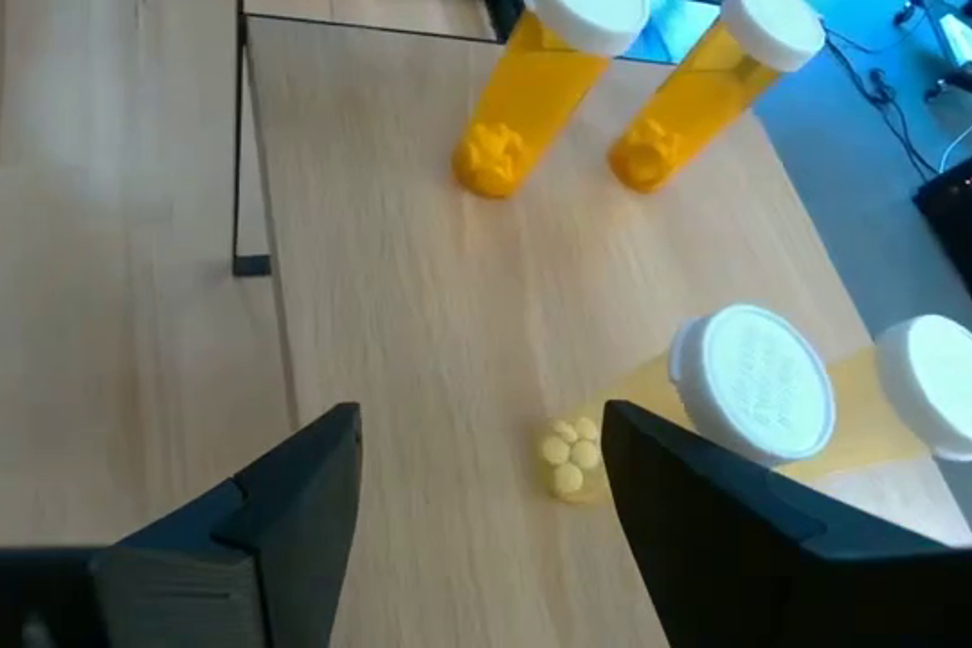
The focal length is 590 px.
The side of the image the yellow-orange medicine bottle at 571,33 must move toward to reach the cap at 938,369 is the right.
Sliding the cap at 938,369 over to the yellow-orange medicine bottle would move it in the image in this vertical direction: up.
